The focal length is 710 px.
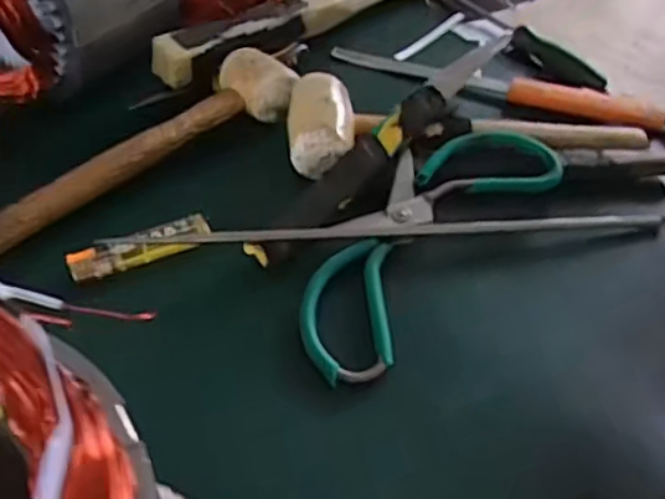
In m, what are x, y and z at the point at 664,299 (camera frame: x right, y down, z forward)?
(0.207, 0.031, 0.443)

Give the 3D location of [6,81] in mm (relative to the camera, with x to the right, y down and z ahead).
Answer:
(-236, -122, 514)

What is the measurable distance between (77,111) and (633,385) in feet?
1.374

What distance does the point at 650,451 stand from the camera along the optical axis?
0.369 metres

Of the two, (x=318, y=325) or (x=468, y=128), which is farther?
(x=468, y=128)

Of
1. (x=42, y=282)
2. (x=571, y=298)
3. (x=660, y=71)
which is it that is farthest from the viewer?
(x=660, y=71)

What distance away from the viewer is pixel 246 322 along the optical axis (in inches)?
16.36

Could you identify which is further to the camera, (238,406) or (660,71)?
(660,71)

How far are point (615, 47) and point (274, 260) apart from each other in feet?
1.431

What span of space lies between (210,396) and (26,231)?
0.151 m

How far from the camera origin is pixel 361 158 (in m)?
0.474

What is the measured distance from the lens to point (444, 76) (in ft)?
1.687

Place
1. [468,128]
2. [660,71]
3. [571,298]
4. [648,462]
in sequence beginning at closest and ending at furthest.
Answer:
1. [648,462]
2. [571,298]
3. [468,128]
4. [660,71]

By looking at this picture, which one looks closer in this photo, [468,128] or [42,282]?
[42,282]

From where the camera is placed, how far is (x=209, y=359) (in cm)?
40.9

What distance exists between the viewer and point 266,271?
1.407 feet

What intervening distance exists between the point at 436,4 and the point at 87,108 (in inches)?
14.40

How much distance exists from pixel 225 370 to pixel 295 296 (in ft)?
0.194

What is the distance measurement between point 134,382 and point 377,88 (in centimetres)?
33.7

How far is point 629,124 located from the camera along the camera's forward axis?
54.6 centimetres

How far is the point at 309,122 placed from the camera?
0.476 meters

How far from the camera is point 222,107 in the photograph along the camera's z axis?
0.509 m

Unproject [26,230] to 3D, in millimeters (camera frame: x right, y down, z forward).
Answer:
(-184, -12, 427)
